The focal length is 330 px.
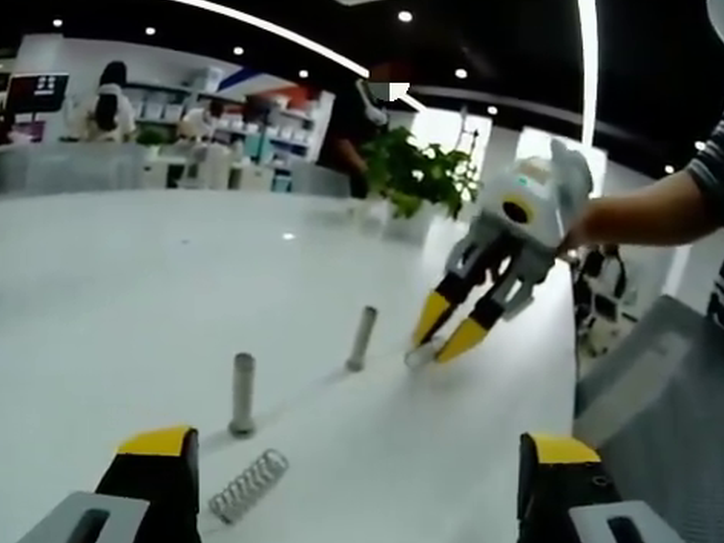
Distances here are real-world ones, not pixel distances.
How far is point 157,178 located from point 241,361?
2.745 meters

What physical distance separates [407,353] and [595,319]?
3.558 metres

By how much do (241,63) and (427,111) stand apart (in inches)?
130.26

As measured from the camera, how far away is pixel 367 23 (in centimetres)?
331.7

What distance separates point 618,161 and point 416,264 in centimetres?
494.1

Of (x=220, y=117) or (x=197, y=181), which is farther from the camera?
(x=220, y=117)

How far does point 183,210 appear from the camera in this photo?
69.9 cm

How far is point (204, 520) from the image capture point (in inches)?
4.42

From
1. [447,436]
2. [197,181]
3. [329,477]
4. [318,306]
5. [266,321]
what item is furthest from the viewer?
[197,181]

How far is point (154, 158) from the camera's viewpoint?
2.170 metres

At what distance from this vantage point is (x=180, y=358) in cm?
22.9

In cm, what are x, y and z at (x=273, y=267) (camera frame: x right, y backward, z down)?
(-13.4, -48.0, -0.6)

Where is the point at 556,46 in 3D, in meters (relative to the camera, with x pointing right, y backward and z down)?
(2.112, -2.448, -2.503)

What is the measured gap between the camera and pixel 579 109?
3446 mm

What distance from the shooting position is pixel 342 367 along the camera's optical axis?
28.1 centimetres

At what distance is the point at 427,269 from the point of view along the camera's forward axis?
26.68 inches

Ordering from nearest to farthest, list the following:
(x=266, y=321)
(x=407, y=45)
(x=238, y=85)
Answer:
(x=266, y=321), (x=407, y=45), (x=238, y=85)

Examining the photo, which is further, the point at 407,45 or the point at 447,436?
the point at 407,45

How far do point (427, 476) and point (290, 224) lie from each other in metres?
0.707

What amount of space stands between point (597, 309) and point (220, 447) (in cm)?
360.3

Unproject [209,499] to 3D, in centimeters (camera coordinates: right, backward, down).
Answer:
(-8.1, -12.6, 11.9)

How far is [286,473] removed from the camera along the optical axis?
16.0 cm
